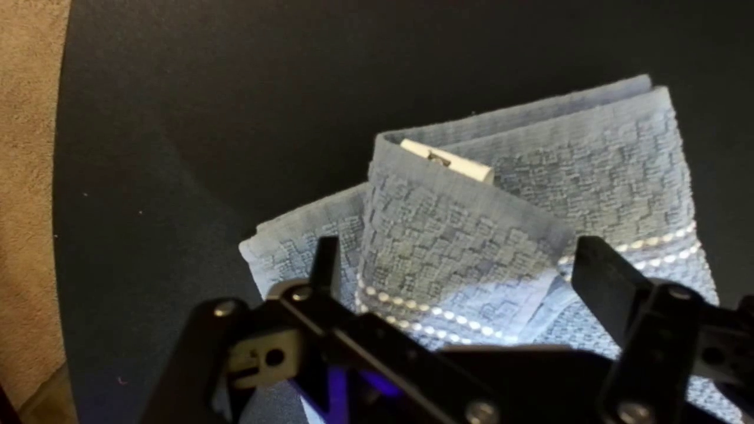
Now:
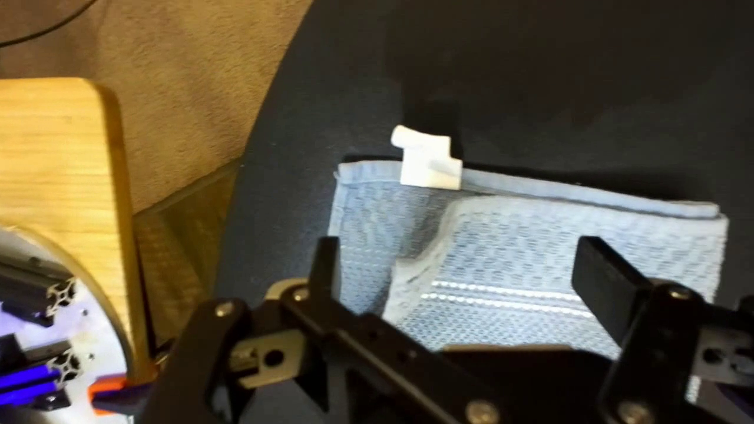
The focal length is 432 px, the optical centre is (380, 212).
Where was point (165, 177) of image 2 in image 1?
hidden
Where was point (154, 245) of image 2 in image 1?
hidden
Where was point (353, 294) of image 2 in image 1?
hidden
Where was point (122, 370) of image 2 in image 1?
out of view
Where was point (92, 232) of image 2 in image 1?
out of view
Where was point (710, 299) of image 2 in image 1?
[691, 197]
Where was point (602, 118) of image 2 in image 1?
[470, 25]
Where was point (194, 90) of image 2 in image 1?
hidden
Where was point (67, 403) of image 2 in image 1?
out of view
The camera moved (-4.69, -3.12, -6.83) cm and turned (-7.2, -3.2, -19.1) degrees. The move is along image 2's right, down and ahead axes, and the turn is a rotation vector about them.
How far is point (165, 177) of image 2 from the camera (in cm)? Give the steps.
Same point in image 1: hidden, so can't triangulate
Depth ≈ 113.2 cm
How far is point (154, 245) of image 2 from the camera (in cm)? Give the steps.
Same point in image 1: hidden, so can't triangulate
Depth ≈ 117.6 cm
